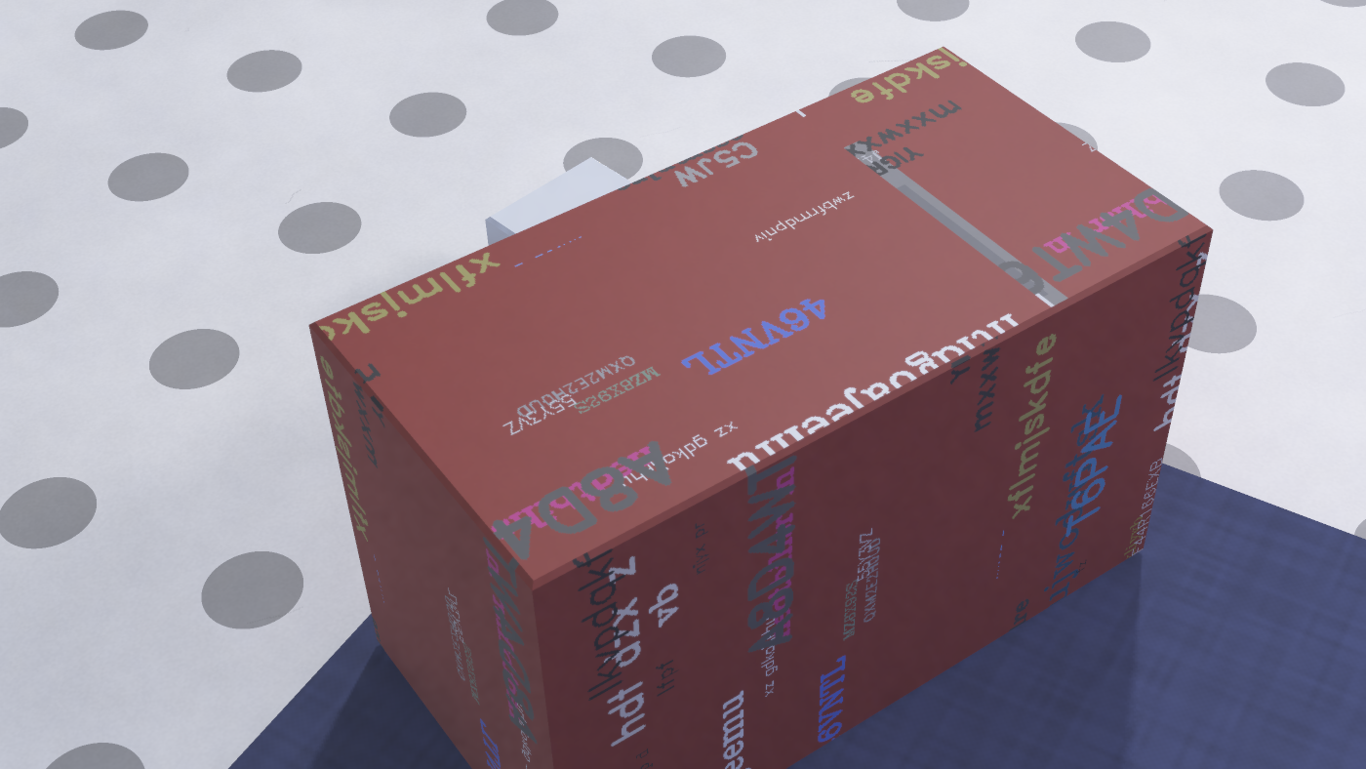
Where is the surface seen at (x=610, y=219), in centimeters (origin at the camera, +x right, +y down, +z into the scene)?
(-1.2, -2.7, 30.0)

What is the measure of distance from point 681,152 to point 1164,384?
6.47 inches

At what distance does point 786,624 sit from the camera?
0.945ft

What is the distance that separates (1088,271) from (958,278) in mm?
20

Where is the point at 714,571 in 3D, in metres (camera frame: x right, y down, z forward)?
(0.005, 0.027, 0.268)

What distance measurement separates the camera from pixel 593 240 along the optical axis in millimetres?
296

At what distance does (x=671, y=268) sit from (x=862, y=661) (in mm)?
74

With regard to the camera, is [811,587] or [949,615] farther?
[949,615]

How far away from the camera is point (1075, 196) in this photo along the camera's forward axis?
30.2 centimetres

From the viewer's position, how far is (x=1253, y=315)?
0.400 metres

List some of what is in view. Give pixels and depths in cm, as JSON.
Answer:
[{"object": "box", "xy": [763, 428], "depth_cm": 26.5}]

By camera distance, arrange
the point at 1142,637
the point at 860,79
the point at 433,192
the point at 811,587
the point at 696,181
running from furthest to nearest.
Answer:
the point at 860,79, the point at 433,192, the point at 1142,637, the point at 696,181, the point at 811,587

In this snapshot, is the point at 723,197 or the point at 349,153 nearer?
the point at 723,197

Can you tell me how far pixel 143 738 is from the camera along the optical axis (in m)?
0.326

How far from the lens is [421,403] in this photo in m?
0.270

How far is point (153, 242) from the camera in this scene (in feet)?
1.401

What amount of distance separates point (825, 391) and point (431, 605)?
0.073 metres

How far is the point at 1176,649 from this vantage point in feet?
1.091
